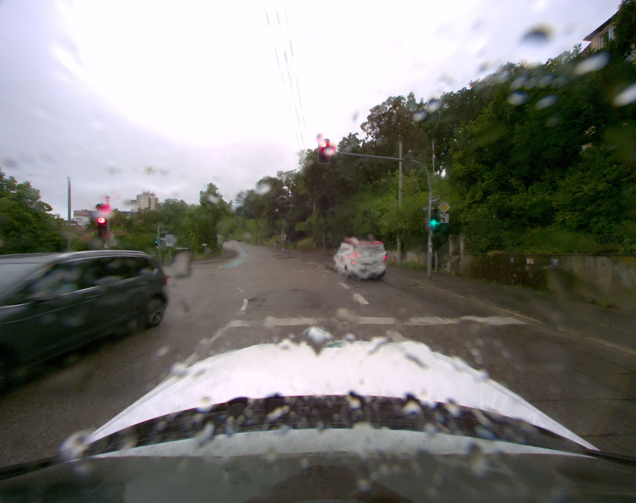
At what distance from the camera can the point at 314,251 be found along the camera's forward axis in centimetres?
4332

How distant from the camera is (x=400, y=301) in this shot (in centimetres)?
710

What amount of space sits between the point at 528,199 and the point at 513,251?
1.83 meters

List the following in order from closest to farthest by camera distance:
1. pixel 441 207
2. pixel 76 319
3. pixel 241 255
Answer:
pixel 76 319
pixel 441 207
pixel 241 255

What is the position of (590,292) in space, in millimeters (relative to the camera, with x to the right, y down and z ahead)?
(6935, 1090, 6163)

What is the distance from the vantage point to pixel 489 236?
31.9 ft

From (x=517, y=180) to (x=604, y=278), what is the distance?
3.99 meters

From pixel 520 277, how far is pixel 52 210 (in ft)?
126

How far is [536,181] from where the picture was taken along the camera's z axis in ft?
26.8

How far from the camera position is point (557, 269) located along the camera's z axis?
275 inches

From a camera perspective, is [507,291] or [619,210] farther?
[507,291]

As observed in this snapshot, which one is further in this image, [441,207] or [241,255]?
[241,255]

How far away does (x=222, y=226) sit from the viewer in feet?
130

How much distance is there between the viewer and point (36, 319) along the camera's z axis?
2.95 meters

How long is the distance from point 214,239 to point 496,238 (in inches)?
1547

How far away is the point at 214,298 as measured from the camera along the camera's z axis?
8.26 metres

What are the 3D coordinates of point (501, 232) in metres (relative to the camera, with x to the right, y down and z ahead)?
(7.10, -0.70, 9.46)

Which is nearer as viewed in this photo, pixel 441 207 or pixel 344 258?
pixel 441 207

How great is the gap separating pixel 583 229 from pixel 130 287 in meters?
11.4

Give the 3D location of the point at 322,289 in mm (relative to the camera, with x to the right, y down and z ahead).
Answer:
(15, 1516, 9263)

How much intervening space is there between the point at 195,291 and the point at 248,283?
2.32 m

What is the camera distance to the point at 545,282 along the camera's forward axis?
24.1 feet

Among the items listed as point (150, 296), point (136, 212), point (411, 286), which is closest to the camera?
point (150, 296)
